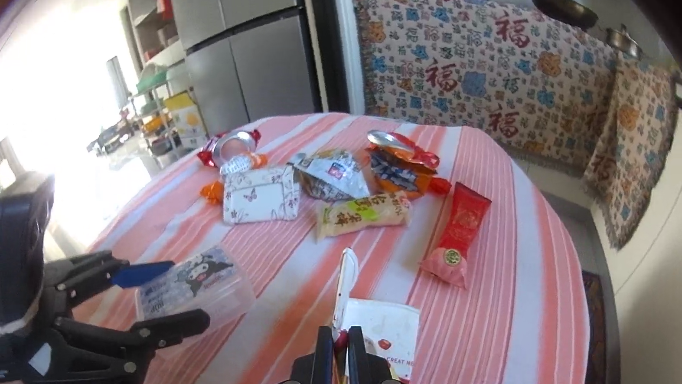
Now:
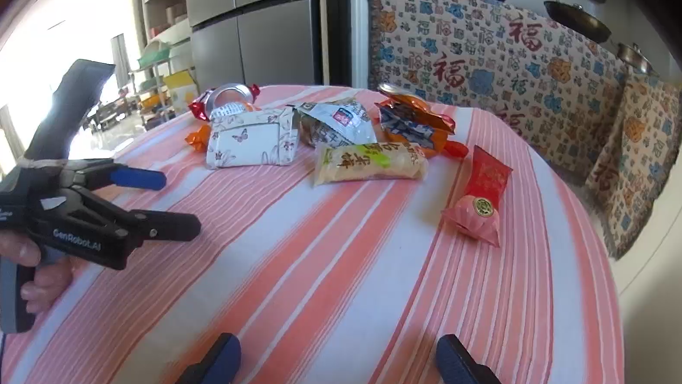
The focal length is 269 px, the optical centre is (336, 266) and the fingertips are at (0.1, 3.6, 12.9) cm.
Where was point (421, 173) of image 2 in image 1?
[406, 220]
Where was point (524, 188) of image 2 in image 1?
[501, 217]
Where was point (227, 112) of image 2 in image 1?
[235, 168]
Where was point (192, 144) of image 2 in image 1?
[208, 198]
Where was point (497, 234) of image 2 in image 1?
[464, 279]
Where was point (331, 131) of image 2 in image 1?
[327, 185]
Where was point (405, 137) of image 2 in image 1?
[393, 182]
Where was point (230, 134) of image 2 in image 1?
[241, 194]
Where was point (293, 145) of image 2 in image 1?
[297, 199]
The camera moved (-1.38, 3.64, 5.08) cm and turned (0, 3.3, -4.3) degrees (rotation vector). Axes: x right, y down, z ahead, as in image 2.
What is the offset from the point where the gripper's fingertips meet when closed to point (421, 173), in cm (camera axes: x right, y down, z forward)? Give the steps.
Same point in image 1: (406, 220)
Lens distortion: too large to triangulate
Depth by eye ~ 19.6 cm
Right of the camera ~ 6.8 cm
Down from the camera ~ -7.3 cm
From the fingertips = (right, down, depth) - fingertips = (6.8, -7.3, 19.6) - (0.1, 3.6, 12.9) = (6.7, -10.9, 6.7) cm
Would the fingertips close on that exact spot? no
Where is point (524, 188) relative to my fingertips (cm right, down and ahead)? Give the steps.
Same point in image 1: (501, 217)
Lens distortion: too large to triangulate
Depth by eye ~ 20.2 cm
Right of the camera ~ 17.9 cm
Down from the camera ~ -7.4 cm
From the fingertips = (right, down, depth) - fingertips = (17.9, -7.4, 20.2) - (0.1, 3.6, 12.9) = (17.8, -11.0, 7.3) cm
Would the fingertips close on that exact spot? no
